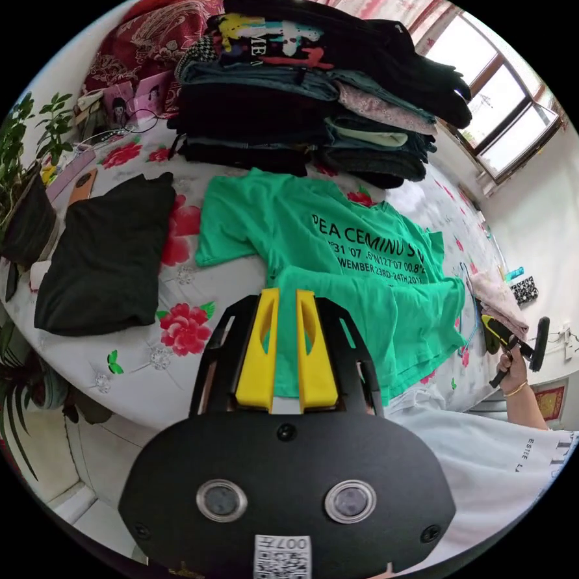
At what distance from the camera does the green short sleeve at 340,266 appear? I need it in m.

About 0.385 metres

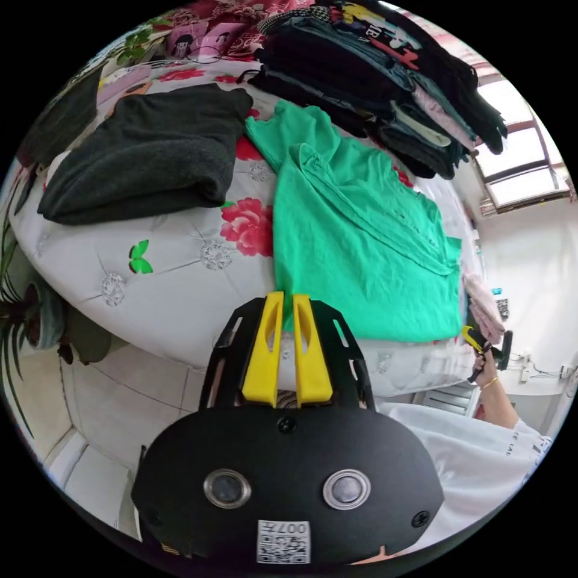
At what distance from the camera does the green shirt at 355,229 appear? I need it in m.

About 0.272 metres

